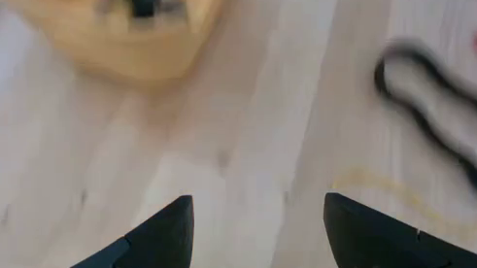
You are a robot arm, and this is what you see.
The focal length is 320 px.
Input: I need to know whether the yellow bin located at (142, 50) is less than 30 cm from the hand's fingertips. Answer in JSON.
Output: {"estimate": true}
